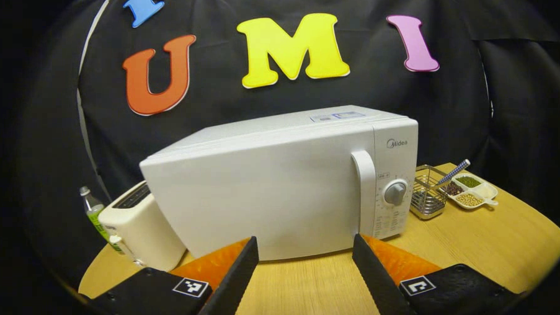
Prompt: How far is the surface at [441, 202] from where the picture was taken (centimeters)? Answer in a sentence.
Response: Along the camera's viewing axis, the surface at [441, 202] is 31.6 centimeters out.

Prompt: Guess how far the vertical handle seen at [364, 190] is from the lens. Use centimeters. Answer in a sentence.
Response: The distance between the lens and the vertical handle seen at [364, 190] is 22.7 centimeters.

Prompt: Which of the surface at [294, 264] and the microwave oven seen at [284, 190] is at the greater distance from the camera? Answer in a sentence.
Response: Of the surface at [294, 264] and the microwave oven seen at [284, 190], the more distant from the viewpoint is the surface at [294, 264].

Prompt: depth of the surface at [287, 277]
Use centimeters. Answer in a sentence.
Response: From where the picture was taken, the surface at [287, 277] is about 26.5 centimeters away.

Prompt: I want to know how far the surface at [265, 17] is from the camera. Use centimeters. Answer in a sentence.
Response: The distance between the lens and the surface at [265, 17] is 49.7 centimeters.

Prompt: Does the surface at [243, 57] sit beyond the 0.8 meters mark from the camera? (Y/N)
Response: N

